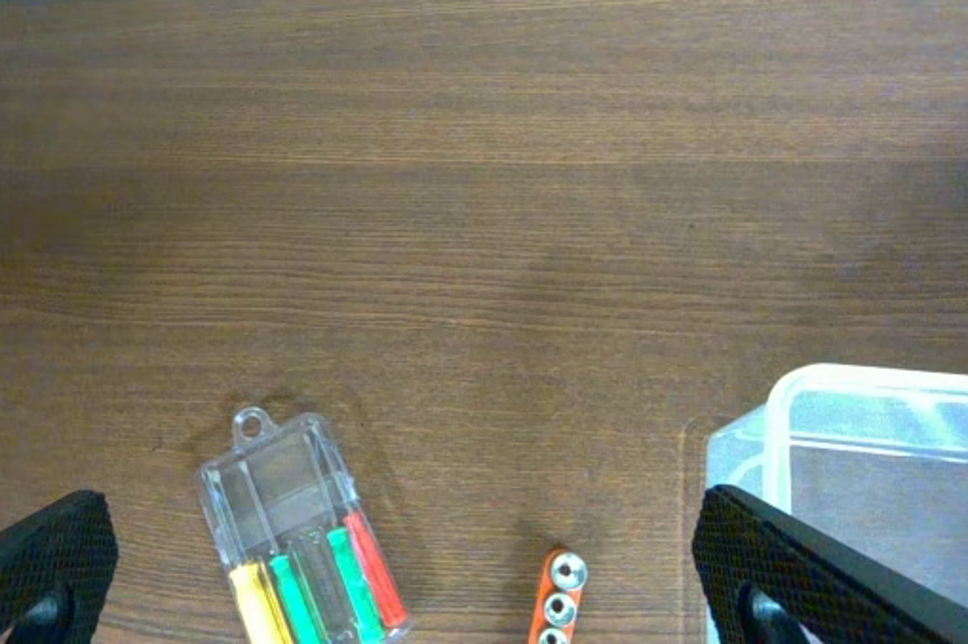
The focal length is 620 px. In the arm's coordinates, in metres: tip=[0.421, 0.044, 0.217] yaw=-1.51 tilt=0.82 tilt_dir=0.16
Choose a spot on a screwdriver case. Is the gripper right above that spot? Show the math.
Screwdriver case: at (303, 561)
Going straight down, the gripper lands at: (454, 534)
Error right in the image ≈ -0.074 m
Error up in the image ≈ -0.014 m
Image right, in the arm's axes = (cos(yaw), sin(yaw)) = (cos(-1.51), sin(-1.51)) = (0.061, -0.998)
Image up, in the arm's axes = (-sin(yaw), cos(yaw)) = (0.998, 0.061)
Move = error right * image right + error up * image up = -0.074 * (0.061, -0.998) + (-0.014) * (0.998, 0.061) = (-0.018, 0.073) m
Goal = tip + move = (0.421, 0.044) + (-0.018, 0.073) = (0.403, 0.117) m
Length of the move = sqrt((-0.018)^2 + 0.073^2) = 0.075 m
Lined up (within 0.02 m)? 0.075 >= 0.02, so no
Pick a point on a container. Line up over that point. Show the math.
Container: at (873, 451)
Going straight down, the gripper lands at: (454, 534)
Error right in the image ≈ 0.204 m
Error up in the image ≈ 0.038 m
Image right, in the arm's axes = (cos(yaw), sin(yaw)) = (cos(-1.51), sin(-1.51)) = (0.061, -0.998)
Image up, in the arm's axes = (-sin(yaw), cos(yaw)) = (0.998, 0.061)
Move = error right * image right + error up * image up = 0.204 * (0.061, -0.998) + 0.038 * (0.998, 0.061) = (0.050, -0.201) m
Goal = tip + move = (0.421, 0.044) + (0.050, -0.201) = (0.471, -0.157) m
Length of the move = sqrt(0.050^2 + (-0.201)^2) = 0.207 m
Already lined up (within 0.02 m)? 0.207 >= 0.02, so no
